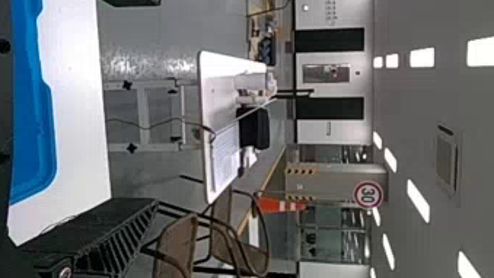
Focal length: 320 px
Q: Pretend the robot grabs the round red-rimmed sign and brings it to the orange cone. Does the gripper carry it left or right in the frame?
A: Left
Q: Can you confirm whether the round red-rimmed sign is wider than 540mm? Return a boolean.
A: False
